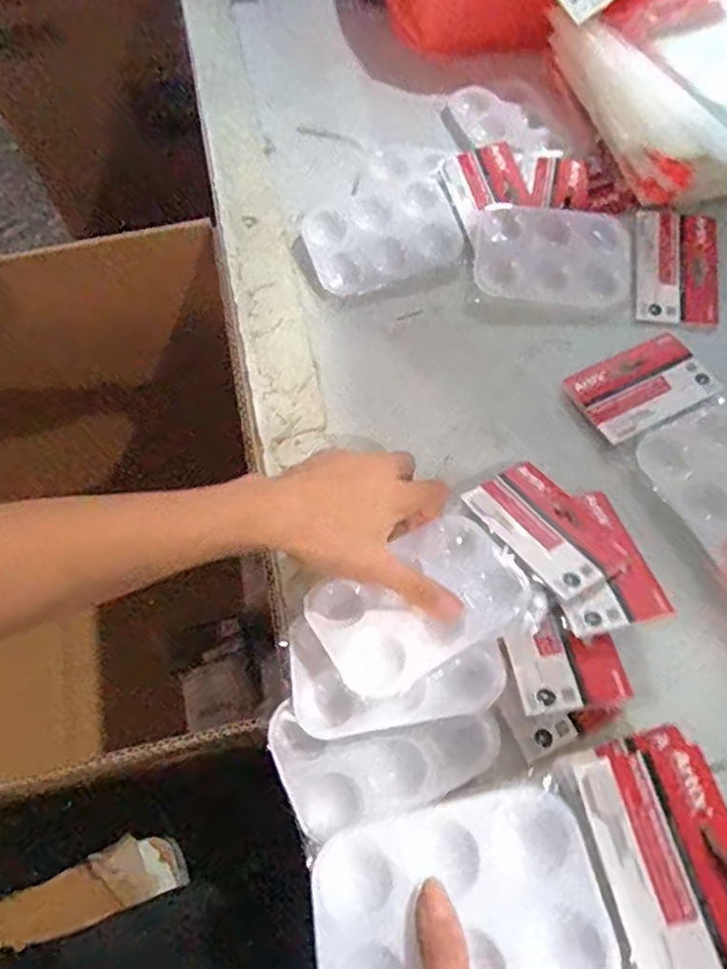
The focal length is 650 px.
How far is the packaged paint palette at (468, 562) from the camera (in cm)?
39.6
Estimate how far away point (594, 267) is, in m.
0.510
